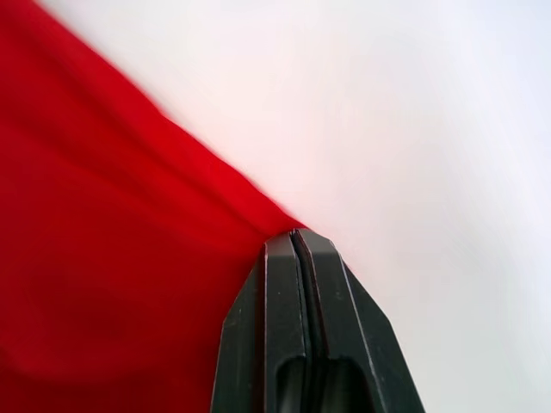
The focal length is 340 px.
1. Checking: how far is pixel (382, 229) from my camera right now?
108 mm
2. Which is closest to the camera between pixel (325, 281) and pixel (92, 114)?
Pixel (325, 281)
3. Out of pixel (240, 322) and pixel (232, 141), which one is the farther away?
Pixel (232, 141)
